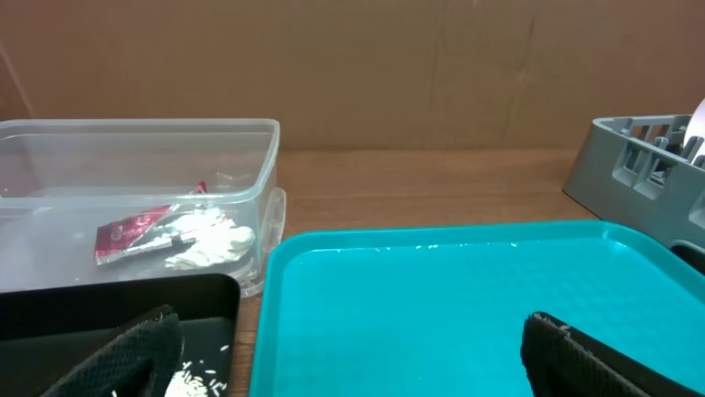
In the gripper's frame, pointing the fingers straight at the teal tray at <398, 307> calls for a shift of 4.0 cm to the right and 15.1 cm down.
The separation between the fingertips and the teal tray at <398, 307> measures 23.1 cm.
